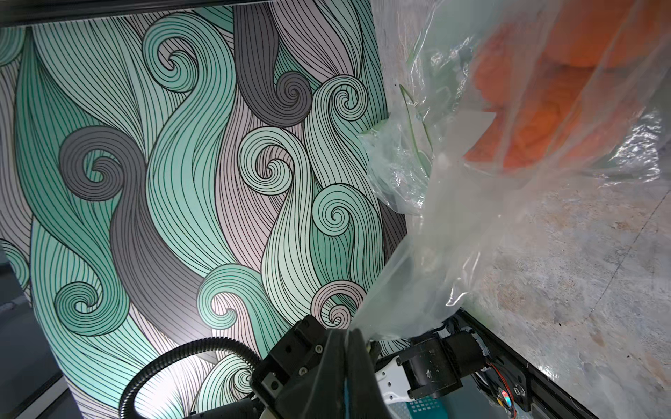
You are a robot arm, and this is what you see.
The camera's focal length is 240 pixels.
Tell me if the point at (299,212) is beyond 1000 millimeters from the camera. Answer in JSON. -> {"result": false}
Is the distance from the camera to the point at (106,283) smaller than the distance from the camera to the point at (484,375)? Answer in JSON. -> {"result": false}
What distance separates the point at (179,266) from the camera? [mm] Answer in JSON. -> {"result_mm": 590}
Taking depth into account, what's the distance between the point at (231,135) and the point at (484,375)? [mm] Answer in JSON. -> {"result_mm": 723}
